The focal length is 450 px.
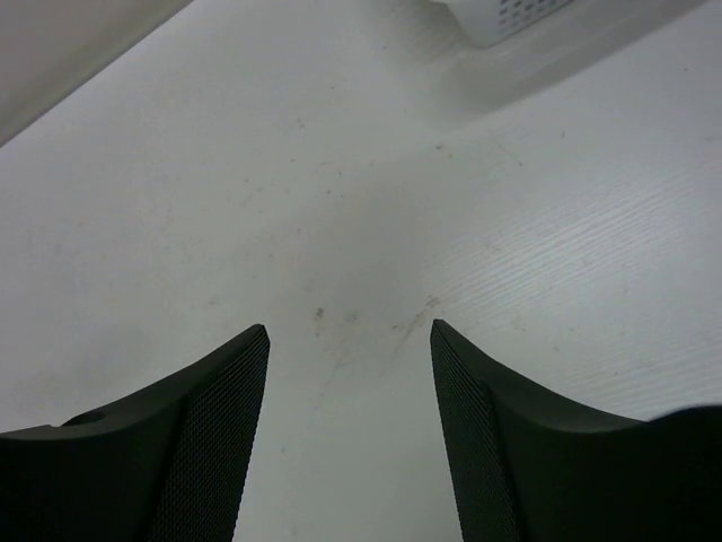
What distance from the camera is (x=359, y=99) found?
405mm

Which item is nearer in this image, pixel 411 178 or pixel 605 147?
pixel 605 147

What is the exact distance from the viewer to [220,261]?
1.389ft

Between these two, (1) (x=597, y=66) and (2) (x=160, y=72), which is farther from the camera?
(2) (x=160, y=72)

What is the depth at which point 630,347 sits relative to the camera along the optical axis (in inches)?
11.39

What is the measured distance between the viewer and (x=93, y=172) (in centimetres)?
52.1

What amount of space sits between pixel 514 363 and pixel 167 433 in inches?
10.98

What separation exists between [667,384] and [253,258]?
0.334m

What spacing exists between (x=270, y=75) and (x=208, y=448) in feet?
1.434

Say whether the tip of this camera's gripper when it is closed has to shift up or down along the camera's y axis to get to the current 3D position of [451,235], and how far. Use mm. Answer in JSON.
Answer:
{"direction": "up", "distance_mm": 50}

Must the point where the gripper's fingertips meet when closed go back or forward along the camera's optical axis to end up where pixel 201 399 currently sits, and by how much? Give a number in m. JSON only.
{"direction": "back", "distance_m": 0.060}

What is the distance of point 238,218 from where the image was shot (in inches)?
16.79

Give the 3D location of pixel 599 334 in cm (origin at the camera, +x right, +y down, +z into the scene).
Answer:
(16.0, 4.0, 29.7)

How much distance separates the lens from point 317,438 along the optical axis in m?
0.353

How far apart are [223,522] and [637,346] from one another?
28.3cm

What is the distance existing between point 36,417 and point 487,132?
536 millimetres

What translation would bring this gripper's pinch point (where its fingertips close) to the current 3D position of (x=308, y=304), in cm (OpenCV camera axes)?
(-4.1, 0.6, 23.1)

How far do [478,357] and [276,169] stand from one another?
35.4 centimetres

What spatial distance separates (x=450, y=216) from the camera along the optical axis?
0.351 m

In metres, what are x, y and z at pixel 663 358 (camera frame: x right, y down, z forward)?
(0.193, 0.053, 0.281)

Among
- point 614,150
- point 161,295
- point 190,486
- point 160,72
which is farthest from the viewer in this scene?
point 160,72

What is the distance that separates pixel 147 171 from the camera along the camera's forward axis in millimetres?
487

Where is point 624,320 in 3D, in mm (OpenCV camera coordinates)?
(174, 30, 293)

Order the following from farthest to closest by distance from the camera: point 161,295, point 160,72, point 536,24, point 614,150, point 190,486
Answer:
1. point 160,72
2. point 161,295
3. point 536,24
4. point 614,150
5. point 190,486

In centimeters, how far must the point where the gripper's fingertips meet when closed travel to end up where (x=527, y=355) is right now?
20.5

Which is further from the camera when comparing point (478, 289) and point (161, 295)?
point (161, 295)

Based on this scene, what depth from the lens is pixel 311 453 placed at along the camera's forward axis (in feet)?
1.155
